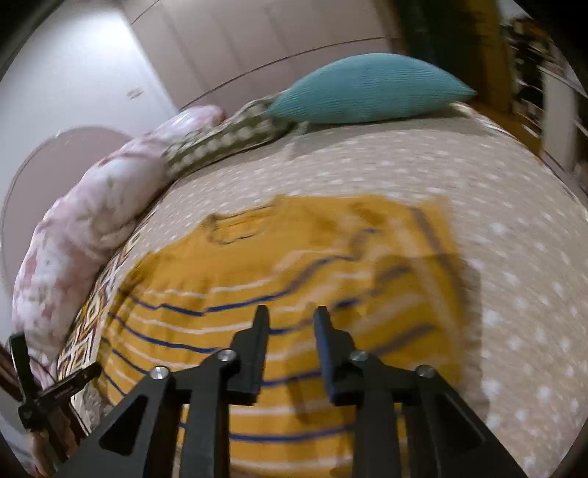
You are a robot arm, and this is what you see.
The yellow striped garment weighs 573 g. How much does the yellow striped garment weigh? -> 573 g.
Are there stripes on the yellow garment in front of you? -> Yes, there are.
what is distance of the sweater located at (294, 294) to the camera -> 18.0 cm
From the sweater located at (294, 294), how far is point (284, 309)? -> 1.4 cm
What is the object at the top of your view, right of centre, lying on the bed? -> A teal pillow.
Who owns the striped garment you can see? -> I can't tell from the photo.
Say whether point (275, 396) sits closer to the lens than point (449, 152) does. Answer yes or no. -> Yes
